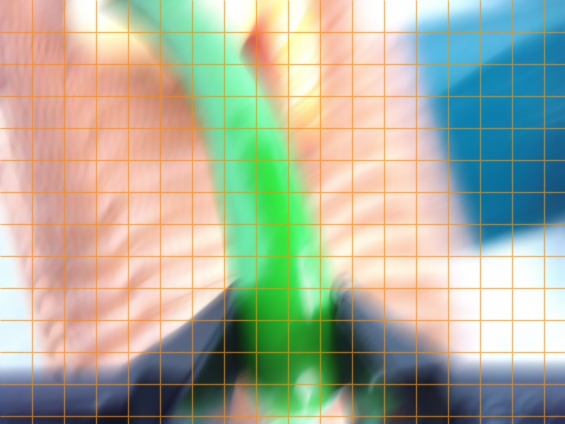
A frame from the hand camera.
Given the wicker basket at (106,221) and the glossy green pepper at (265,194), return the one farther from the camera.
The wicker basket
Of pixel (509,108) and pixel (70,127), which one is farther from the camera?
Pixel (509,108)
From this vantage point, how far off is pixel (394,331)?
96 millimeters
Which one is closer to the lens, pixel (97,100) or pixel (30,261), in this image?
Pixel (30,261)
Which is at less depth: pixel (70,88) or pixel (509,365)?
Pixel (70,88)
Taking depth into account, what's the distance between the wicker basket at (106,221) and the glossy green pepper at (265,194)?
173 millimeters
